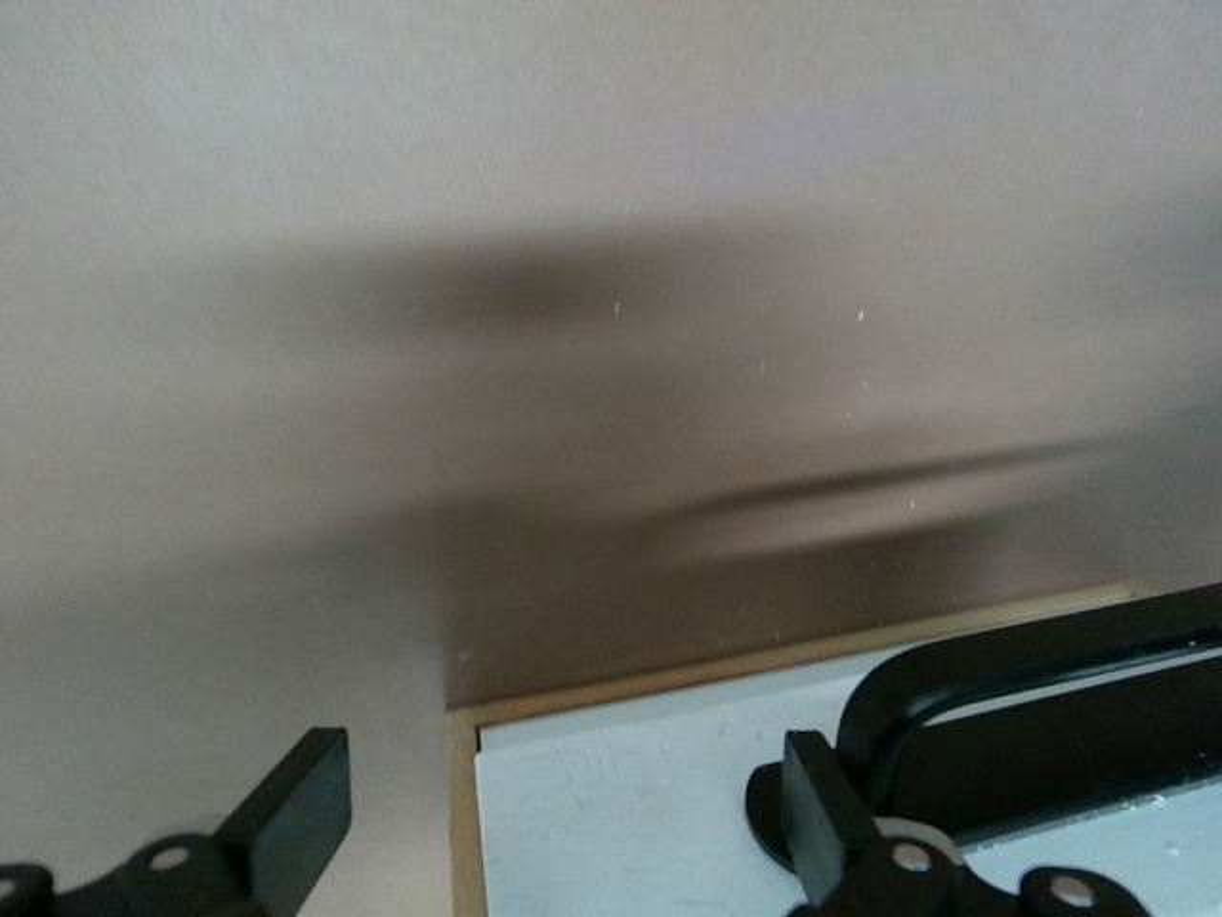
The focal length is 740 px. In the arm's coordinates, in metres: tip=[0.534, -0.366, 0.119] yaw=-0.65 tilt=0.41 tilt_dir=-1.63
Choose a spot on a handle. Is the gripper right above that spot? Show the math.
Handle: at (1041, 658)
Spot straight below the gripper: (508, 498)
Error right in the image ≈ 0.124 m
Error up in the image ≈ -0.001 m
Image right, in the arm's axes = (cos(yaw), sin(yaw)) = (cos(-0.65), sin(-0.65)) = (0.796, -0.605)
Image up, in the arm's axes = (-sin(yaw), cos(yaw)) = (0.605, 0.796)
Move = error right × image right + error up × image up = 0.124 × (0.796, -0.605) + (-0.001) × (0.605, 0.796) = (0.098, -0.076) m
Goal = tip + move = (0.534, -0.366) + (0.098, -0.076) = (0.632, -0.442) m
Distance to move = √(0.098² + (-0.076)²) = 0.124 m
Lined up (within 0.02 m)? 0.124 ≥ 0.02, so no
